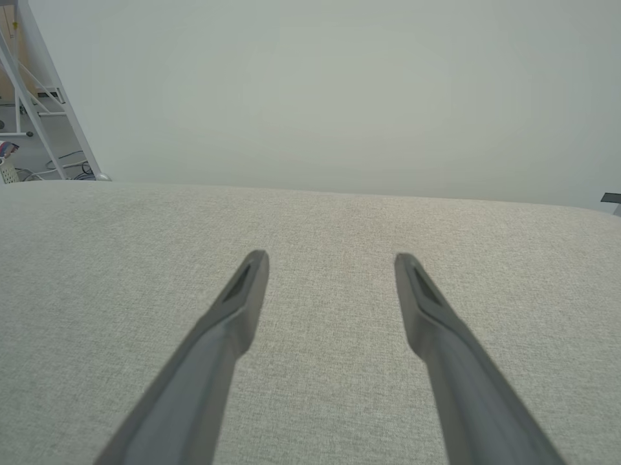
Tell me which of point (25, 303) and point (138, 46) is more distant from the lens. point (138, 46)
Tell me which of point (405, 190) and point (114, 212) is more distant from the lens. point (405, 190)
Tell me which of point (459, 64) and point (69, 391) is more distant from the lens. point (459, 64)
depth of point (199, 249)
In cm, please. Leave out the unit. 34
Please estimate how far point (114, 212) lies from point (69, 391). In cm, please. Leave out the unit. 25
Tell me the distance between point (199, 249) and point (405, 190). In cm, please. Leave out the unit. 46
